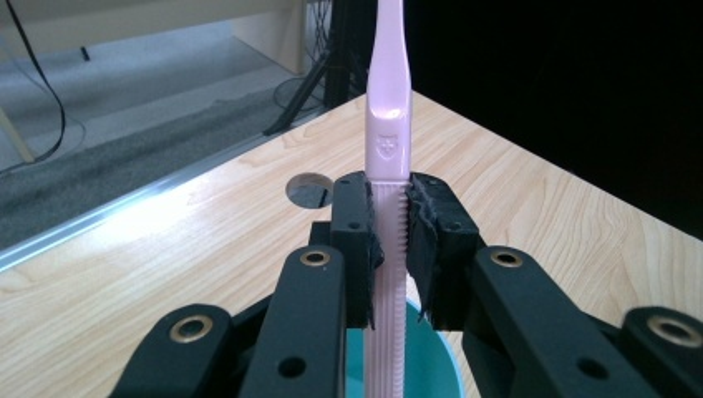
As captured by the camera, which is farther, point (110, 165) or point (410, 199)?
point (110, 165)

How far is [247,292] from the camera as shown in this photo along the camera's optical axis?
26.8cm

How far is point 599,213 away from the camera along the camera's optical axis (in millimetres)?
390

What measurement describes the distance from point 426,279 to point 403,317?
0.02 m

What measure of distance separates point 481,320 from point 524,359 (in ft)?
0.07

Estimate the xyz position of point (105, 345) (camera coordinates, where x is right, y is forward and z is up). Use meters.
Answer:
(-0.158, 0.228, -0.094)

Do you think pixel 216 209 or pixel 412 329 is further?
pixel 216 209

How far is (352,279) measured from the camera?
7.8cm

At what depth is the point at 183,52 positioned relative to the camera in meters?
1.85

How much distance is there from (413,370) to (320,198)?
0.21 metres

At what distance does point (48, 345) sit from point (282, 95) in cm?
159.0

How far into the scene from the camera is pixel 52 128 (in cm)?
130.7

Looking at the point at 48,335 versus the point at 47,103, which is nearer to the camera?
the point at 48,335

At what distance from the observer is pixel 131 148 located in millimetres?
1298

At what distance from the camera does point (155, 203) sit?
0.31 meters

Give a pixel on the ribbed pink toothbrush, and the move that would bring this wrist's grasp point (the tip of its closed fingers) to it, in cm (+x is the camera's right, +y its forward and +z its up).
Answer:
(387, 166), offset (-0.1, -2.0, 1.0)

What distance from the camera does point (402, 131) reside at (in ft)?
0.29

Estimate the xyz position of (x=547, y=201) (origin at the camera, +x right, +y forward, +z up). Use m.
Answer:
(0.214, 0.391, -0.002)
